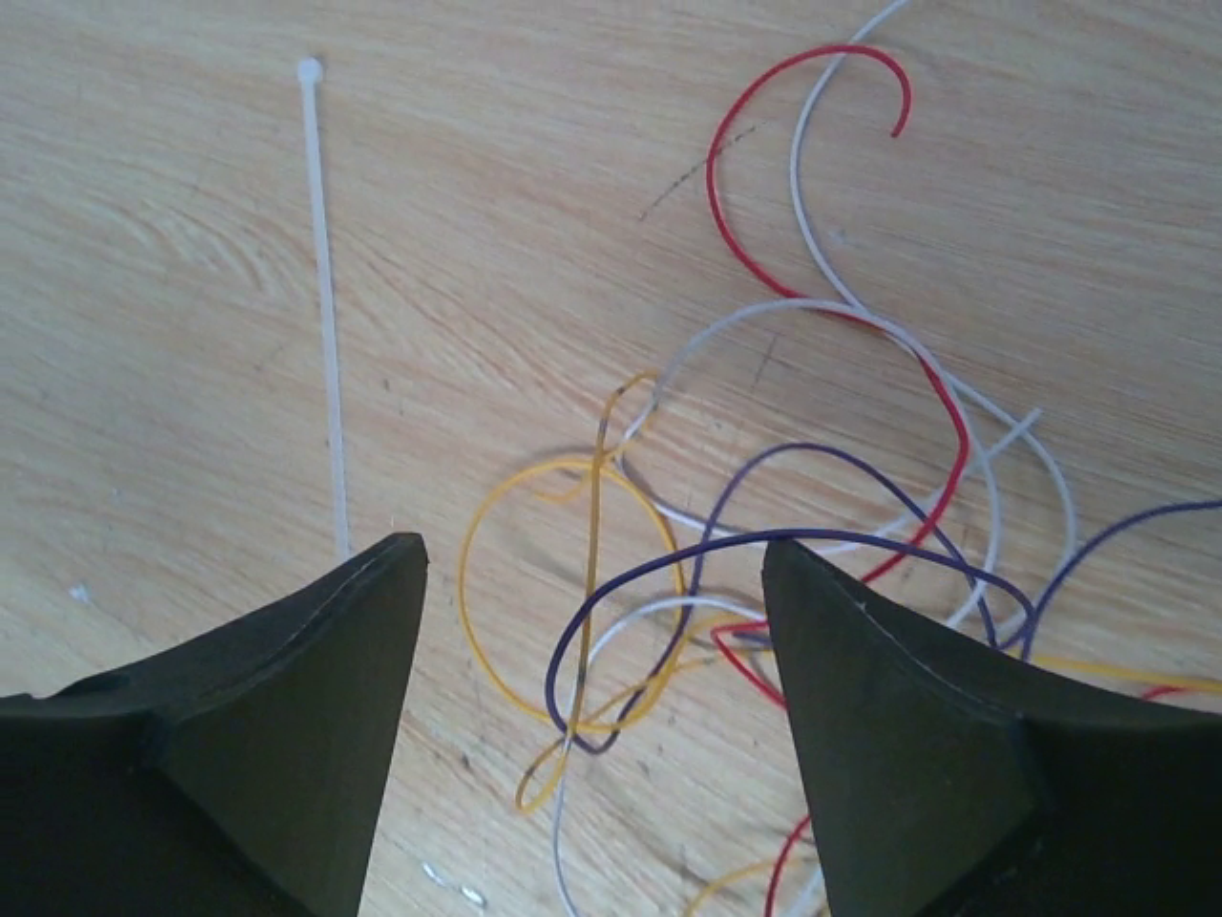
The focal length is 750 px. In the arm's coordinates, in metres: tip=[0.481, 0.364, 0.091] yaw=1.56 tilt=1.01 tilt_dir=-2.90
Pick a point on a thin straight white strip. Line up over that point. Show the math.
Thin straight white strip: at (312, 67)
Spot straight below the gripper: (692, 545)
Gap right in the image ≈ -0.135 m
Gap up in the image ≈ 0.171 m
Image right, in the arm's axes = (cos(yaw), sin(yaw)) = (cos(1.56), sin(1.56)) = (0.011, 1.000)
Image up, in the arm's axes = (-sin(yaw), cos(yaw)) = (-1.000, 0.011)
Move = gap right × image right + gap up × image up = -0.135 × (0.011, 1.000) + 0.171 × (-1.000, 0.011) = (-0.172, -0.133) m
New position = tip + move = (0.481, 0.364) + (-0.172, -0.133) = (0.309, 0.231) m
Distance to move = √((-0.172)² + (-0.133)²) = 0.217 m
Lined up before the move (within 0.02 m)? 0.217 ≥ 0.02, so no
